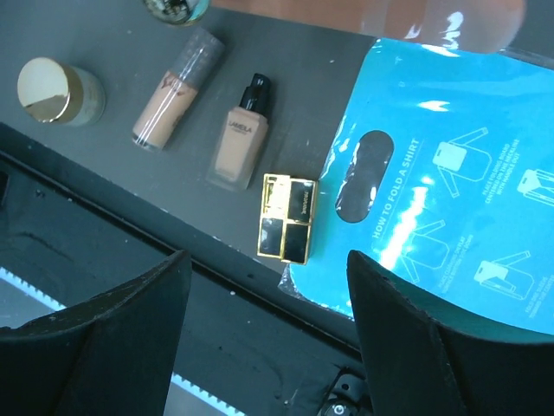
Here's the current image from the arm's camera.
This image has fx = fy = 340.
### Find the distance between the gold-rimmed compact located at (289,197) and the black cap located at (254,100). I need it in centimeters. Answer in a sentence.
Taking depth into account, the gold-rimmed compact located at (289,197) and the black cap located at (254,100) are 8.7 cm apart.

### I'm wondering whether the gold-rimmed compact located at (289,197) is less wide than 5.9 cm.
yes

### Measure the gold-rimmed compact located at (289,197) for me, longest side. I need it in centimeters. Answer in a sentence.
The estimated length of the gold-rimmed compact located at (289,197) is 7.3 cm.

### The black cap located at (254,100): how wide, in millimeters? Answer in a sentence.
For the black cap located at (254,100), the width is 20 mm.

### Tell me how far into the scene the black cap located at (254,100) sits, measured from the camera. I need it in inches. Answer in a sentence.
The camera sees the black cap located at (254,100) at a depth of 11.2 in.

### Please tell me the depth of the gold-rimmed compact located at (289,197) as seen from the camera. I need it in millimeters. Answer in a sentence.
Looking through the camera, the gold-rimmed compact located at (289,197) is about 294 mm away.

